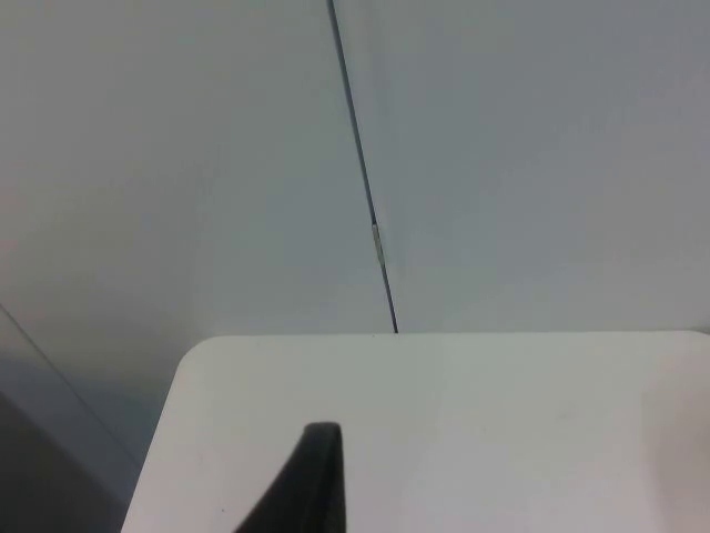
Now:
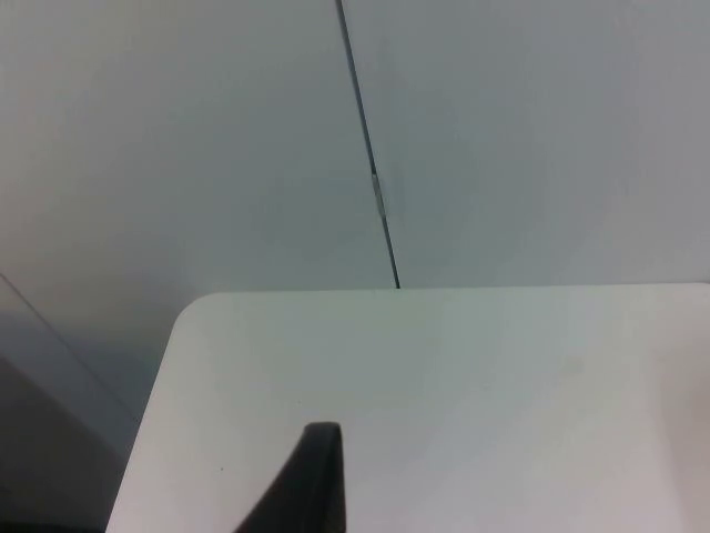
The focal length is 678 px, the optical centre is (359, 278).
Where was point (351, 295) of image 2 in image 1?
[351, 340]
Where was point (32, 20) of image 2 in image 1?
[53, 80]
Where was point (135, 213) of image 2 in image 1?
[144, 260]
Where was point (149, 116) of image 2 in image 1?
[160, 169]
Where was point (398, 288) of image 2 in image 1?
[397, 332]
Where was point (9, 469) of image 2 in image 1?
[8, 515]
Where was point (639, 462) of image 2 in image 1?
[633, 504]
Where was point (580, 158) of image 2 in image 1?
[570, 209]
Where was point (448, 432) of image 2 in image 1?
[447, 475]
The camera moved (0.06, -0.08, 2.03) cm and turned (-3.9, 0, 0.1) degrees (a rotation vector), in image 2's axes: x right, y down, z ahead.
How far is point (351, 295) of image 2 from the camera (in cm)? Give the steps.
Match in image 1: (351, 340)
Lens distortion: small
Without the rotation = (351, 340) rotated by (3.9, 0, -0.1) degrees = (351, 294)
Shift in y = 294 - 295 = -1 px, too small to triangulate
Depth by eye ≈ 63.8 cm
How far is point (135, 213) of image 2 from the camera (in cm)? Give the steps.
Match in image 1: (144, 260)
Lens distortion: small
Without the rotation = (144, 260) rotated by (3.9, 0, -0.1) degrees = (143, 214)
Shift in x = 143 - 135 = 8 px, too small to triangulate
Depth by eye ≈ 59.5 cm
